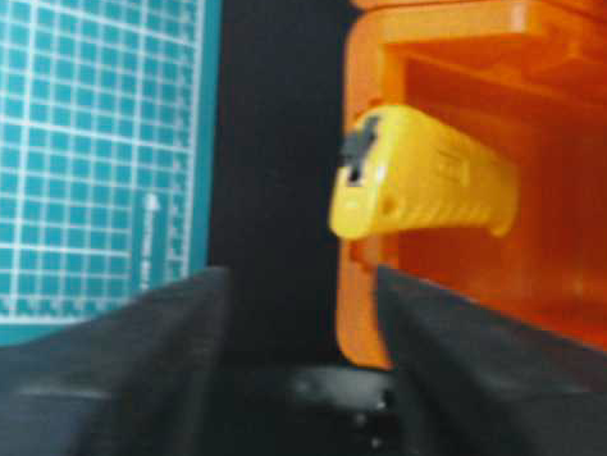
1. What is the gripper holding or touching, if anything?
Nothing, it looks empty
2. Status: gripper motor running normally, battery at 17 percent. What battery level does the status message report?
The battery is at 17 percent.
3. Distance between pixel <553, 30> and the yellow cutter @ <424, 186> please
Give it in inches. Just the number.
2.4
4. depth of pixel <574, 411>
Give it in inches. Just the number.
3.4
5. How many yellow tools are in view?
Just one
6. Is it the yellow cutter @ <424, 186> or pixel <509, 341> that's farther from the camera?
yellow cutter @ <424, 186>
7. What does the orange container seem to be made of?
It seems to be made of plastic.
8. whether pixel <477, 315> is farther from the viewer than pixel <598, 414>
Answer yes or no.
yes
